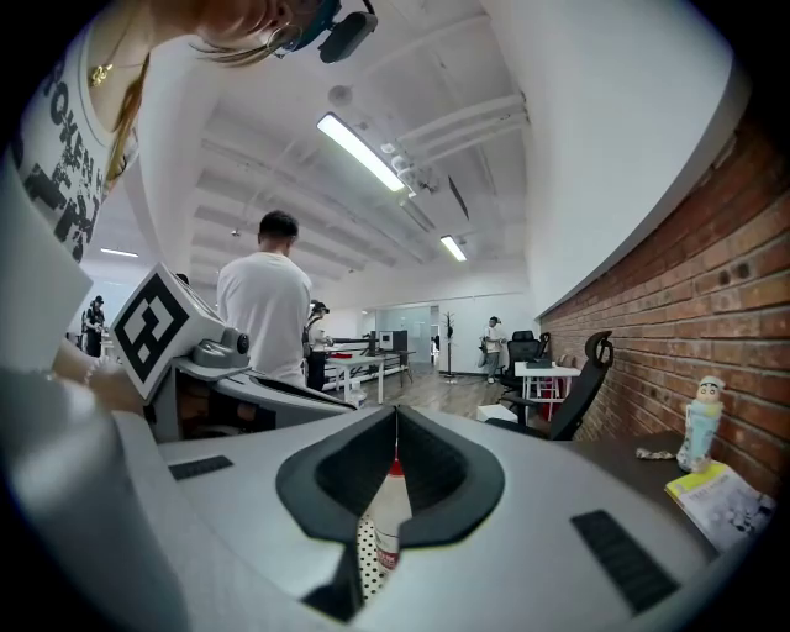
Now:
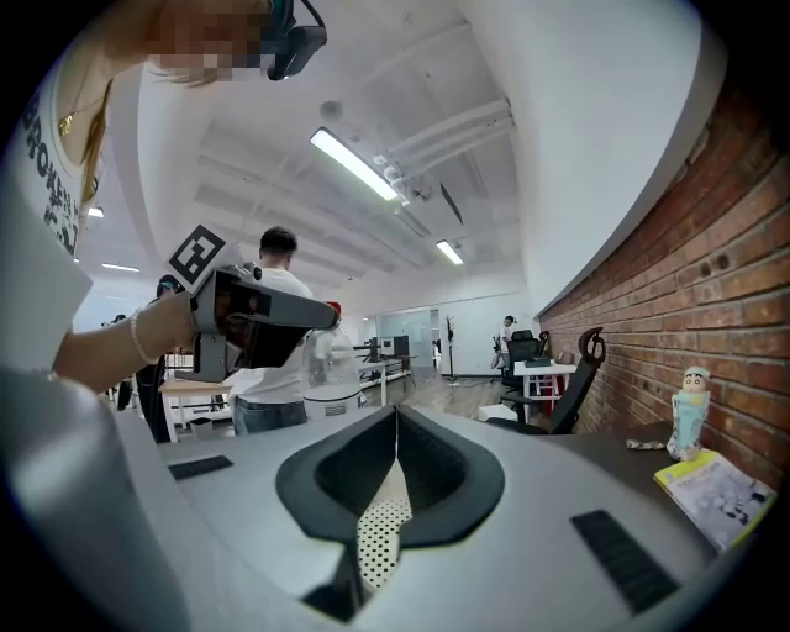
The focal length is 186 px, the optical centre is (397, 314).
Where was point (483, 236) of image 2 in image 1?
[488, 233]
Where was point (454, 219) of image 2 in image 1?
[461, 213]
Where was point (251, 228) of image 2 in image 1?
[251, 216]
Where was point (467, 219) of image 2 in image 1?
[473, 214]
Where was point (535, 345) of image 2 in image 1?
[535, 346]
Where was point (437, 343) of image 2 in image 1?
[435, 340]
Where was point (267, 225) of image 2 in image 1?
[267, 210]
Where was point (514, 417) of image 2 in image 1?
[513, 419]
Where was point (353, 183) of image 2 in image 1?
[359, 172]
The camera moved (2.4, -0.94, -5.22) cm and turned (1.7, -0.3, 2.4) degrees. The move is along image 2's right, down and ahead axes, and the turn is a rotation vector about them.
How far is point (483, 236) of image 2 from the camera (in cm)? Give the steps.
Same point in image 1: (488, 233)
Lens distortion: too large to triangulate
Depth ≈ 364.9 cm
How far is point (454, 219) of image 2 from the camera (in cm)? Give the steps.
Same point in image 1: (461, 213)
Lens distortion: too large to triangulate
Depth ≈ 250.3 cm
